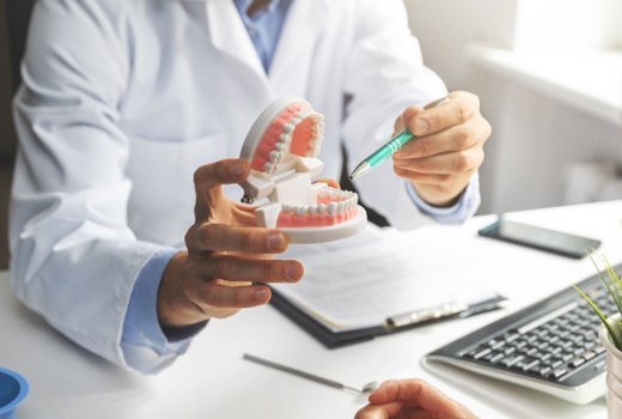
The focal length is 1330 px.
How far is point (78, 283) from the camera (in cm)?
141.9
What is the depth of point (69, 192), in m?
1.512
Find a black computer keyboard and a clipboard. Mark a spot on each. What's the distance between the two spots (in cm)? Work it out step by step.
Black computer keyboard: pixel (542, 345), depth ≈ 135.9 cm
Clipboard: pixel (382, 285), depth ≈ 156.0 cm
Difference across the image ≈ 16.1 cm
Depth difference = 156.0 − 135.9 = 20.1 cm
Total distance = √(difference across the image² + depth difference²) = √(16.1² + 20.1²) = 25.8 cm
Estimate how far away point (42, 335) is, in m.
1.457
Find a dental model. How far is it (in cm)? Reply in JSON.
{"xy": [294, 175], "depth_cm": 109.2}
